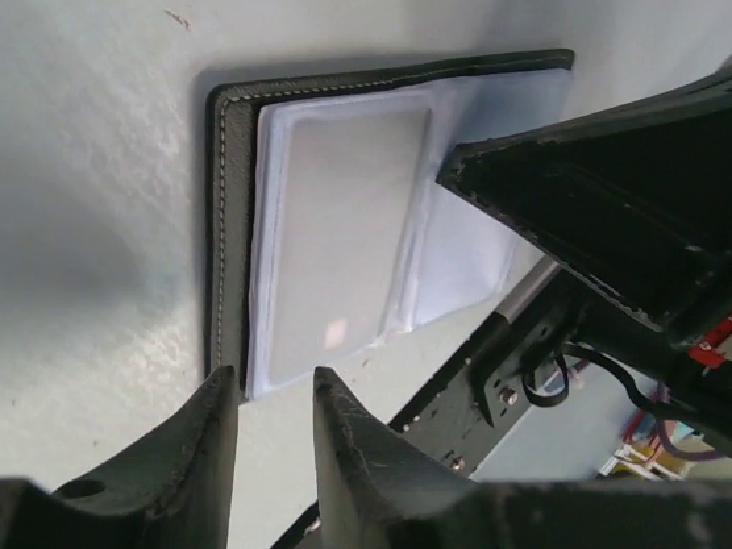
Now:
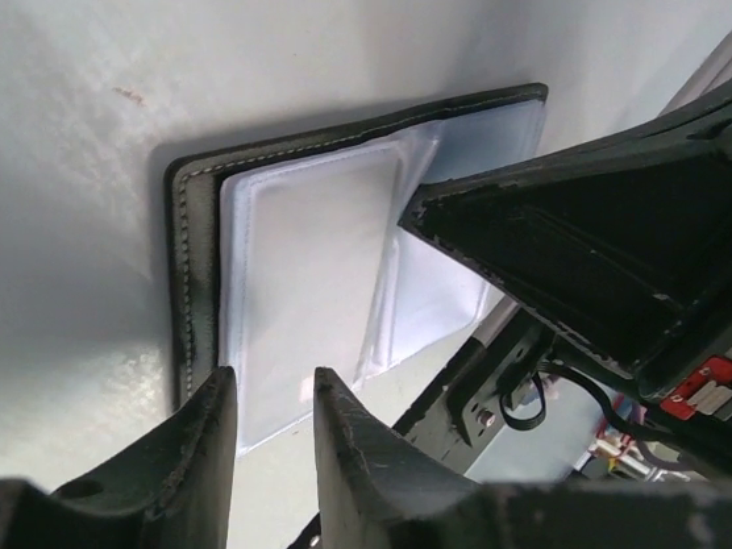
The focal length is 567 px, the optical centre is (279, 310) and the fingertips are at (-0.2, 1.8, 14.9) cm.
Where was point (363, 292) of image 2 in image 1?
[389, 239]
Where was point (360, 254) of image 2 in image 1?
[387, 199]
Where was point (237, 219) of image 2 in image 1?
[273, 148]
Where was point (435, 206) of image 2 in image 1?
[474, 162]
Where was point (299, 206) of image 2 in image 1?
[332, 142]
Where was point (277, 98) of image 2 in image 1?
[314, 36]
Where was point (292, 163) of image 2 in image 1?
[327, 99]
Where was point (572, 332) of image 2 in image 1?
[603, 285]
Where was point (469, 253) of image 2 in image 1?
[505, 209]
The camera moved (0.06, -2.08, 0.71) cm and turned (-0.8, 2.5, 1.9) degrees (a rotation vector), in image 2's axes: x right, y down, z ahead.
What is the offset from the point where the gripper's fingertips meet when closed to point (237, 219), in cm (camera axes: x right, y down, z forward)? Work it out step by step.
Same point in image 1: (273, 148)
Lens distortion: small
Corrected for the turn = (273, 148) rotated by (0.8, -2.5, -1.9) degrees = (243, 140)
Disparity in y = 140 - 219 = -79 px
Pixels from centre = 140 - 310 = -170 px
Depth = (focal length · move down - pixels from centre · move ahead) / disparity = (567 · (-2.08) - (-170) · 0.71) / (-79) = (-1179.36 - (-120.7)) / (-79) = -1058.66 / (-79) = 13.4 cm
Right of the camera = (x - centre x) · depth / focal length = (237 - 279) · 13.4 / 567 = -1.0 cm
Down from the camera = (y - centre y) · depth / focal length = (219 - 310) · 13.4 / 567 = -2.2 cm
Offset = (right, down, depth) - fingertips = (-1.0, -2.2, 13.4) - (-0.2, 1.8, 14.9) = (-0.8, -4.0, -1.5) cm
Would closing now pinch that exact spot? no
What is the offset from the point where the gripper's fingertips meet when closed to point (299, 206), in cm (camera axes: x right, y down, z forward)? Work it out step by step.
Same point in image 1: (332, 142)
Lens distortion: small
Corrected for the turn = (332, 142) rotated by (0.8, -2.5, -1.9) degrees = (302, 133)
Disparity in y = 133 - 206 = -73 px
Pixels from centre = 133 - 310 = -177 px
Depth = (focal length · move down - pixels from centre · move ahead) / disparity = (567 · (-2.08) - (-177) · 0.71) / (-73) = (-1179.36 - (-125.67)) / (-73) = -1053.69 / (-73) = 14.4 cm
Right of the camera = (x - centre x) · depth / focal length = (299 - 279) · 14.4 / 567 = 0.5 cm
Down from the camera = (y - centre y) · depth / focal length = (206 - 310) · 14.4 / 567 = -2.6 cm
Offset = (right, down, depth) - fingertips = (0.5, -2.6, 14.4) - (-0.2, 1.8, 14.9) = (0.7, -4.4, -0.5) cm
Would closing now pinch that exact spot? no
